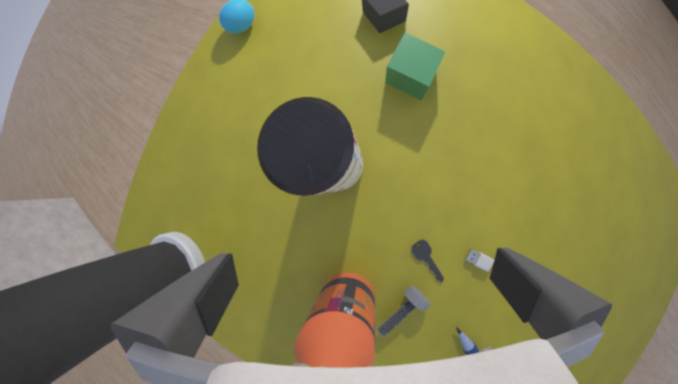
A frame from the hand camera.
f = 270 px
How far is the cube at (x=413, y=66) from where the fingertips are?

19.5 cm

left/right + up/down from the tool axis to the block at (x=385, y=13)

Right: 3.4 cm, up: 15.6 cm

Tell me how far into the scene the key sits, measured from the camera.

25.6 cm

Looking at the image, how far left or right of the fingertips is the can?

Left: 2.6 cm

